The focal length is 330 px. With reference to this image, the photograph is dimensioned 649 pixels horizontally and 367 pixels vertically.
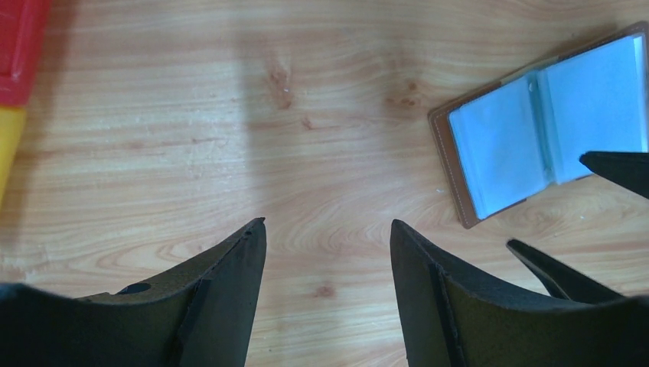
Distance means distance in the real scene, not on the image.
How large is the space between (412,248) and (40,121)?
23.5 centimetres

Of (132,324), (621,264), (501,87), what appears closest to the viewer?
(132,324)

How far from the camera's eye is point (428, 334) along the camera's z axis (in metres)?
0.092

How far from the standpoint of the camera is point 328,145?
0.236 metres

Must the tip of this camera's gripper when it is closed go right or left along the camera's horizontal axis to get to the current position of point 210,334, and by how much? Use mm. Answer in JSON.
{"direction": "left", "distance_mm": 27}

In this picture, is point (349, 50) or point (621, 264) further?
point (621, 264)

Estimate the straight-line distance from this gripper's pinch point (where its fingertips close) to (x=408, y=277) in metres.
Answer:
0.047

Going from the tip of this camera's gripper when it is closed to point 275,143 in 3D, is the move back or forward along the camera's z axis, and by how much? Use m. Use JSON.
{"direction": "forward", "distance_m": 0.081}

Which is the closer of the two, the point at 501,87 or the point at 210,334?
the point at 210,334

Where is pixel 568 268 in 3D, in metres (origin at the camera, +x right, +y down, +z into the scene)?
(0.121, 0.042, 0.166)

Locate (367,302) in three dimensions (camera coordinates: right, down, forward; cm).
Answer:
(3.3, 10.2, 29.0)

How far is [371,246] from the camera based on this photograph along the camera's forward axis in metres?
0.271

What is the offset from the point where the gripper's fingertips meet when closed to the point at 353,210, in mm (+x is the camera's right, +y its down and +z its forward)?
(20, 1, 108)

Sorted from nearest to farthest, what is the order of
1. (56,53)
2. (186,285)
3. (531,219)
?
(186,285), (56,53), (531,219)

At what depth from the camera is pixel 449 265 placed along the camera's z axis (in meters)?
0.093

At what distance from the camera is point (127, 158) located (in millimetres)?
219

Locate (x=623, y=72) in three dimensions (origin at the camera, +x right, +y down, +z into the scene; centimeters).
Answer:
(19.8, -7.8, 22.2)

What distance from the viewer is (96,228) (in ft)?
0.759

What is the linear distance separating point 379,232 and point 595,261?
0.224m

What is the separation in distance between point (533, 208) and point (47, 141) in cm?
36.5

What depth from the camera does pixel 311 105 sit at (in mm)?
225

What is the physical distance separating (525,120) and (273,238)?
207 millimetres

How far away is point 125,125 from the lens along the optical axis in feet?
0.693

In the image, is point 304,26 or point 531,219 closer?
point 304,26

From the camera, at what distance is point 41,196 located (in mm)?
218

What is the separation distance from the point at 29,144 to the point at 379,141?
0.749 ft

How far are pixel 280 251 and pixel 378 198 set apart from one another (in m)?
0.087
